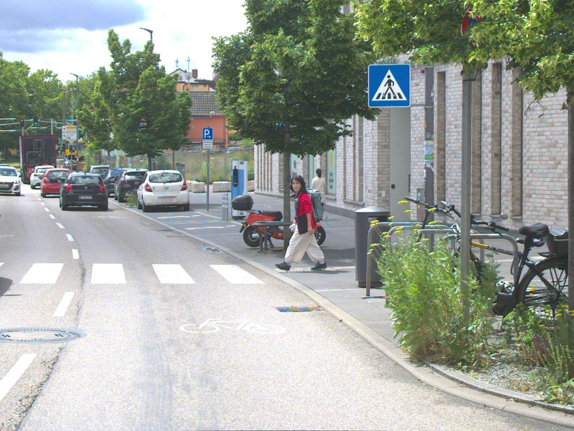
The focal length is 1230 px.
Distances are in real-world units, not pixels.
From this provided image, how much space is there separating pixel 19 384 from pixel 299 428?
2.47 meters

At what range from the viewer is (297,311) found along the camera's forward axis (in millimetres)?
14382

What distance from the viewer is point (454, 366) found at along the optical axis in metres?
9.58

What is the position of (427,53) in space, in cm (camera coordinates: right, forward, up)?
(122, 1062, 139)

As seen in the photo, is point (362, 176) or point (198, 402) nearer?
point (198, 402)

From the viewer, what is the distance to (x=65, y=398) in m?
8.46

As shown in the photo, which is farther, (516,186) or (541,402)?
(516,186)

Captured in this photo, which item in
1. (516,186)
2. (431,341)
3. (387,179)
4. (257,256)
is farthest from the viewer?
(387,179)

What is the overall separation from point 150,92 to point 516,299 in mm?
38928

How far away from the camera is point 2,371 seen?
375 inches

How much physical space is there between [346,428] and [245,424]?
62 cm

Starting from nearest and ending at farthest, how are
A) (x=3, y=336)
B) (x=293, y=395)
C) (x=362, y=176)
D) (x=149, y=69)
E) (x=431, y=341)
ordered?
(x=293, y=395)
(x=431, y=341)
(x=3, y=336)
(x=362, y=176)
(x=149, y=69)

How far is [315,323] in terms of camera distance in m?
13.2

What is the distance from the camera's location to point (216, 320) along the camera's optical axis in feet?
43.1

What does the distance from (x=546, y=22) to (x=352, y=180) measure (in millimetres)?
30509

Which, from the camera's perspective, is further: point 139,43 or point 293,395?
point 139,43

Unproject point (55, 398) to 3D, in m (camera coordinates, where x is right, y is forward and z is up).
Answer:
(-1.58, 8.40, -1.25)

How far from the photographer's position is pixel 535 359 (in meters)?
9.25

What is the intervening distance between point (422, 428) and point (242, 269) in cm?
1298

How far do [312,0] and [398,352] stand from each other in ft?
46.4

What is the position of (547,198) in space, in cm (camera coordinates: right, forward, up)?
(524, 2471, 35)

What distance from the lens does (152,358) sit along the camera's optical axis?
10.3m

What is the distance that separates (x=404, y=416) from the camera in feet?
26.4
